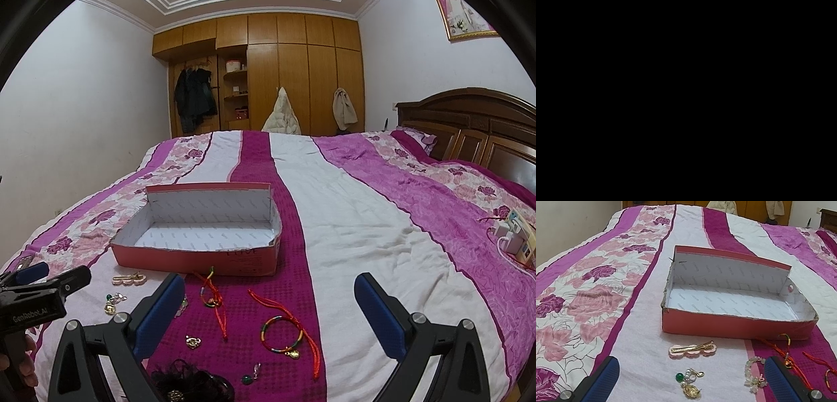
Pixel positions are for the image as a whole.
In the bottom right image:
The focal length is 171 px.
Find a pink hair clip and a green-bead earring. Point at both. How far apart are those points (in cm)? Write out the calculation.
Pink hair clip: at (693, 350), depth ≈ 22.9 cm
Green-bead earring: at (689, 382), depth ≈ 19.0 cm
Difference in the image plane ≈ 3.2 cm
Depth difference = 22.9 - 19.0 = 3.9 cm
Total distance = √(difference in the image plane² + depth difference²) = √(3.2² + 3.9²) = 5.0 cm
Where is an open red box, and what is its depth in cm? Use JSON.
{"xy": [737, 325], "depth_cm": 23.7}
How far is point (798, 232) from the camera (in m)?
1.121
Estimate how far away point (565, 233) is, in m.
1.389
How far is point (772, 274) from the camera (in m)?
0.354
